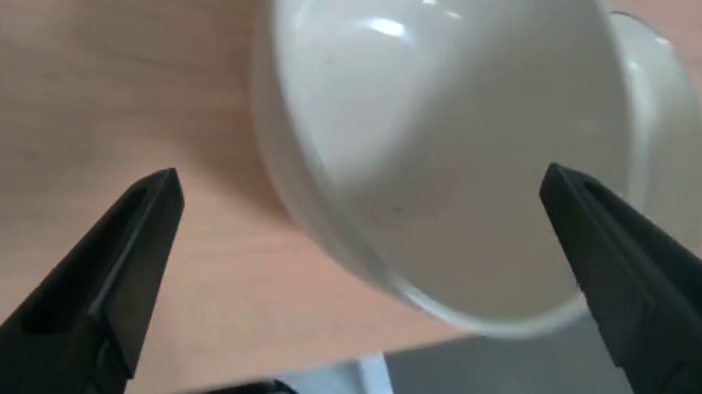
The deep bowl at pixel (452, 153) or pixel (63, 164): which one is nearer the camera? Pixel (63, 164).
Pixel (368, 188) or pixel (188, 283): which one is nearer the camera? Pixel (188, 283).
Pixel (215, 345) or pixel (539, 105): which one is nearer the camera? Pixel (215, 345).
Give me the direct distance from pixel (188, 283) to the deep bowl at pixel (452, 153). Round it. 4 inches.
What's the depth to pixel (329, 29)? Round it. 7 inches.
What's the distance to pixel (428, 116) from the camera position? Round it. 7 inches.
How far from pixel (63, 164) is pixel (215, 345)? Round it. 3 inches.
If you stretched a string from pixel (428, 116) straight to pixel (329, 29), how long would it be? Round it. 2 inches.
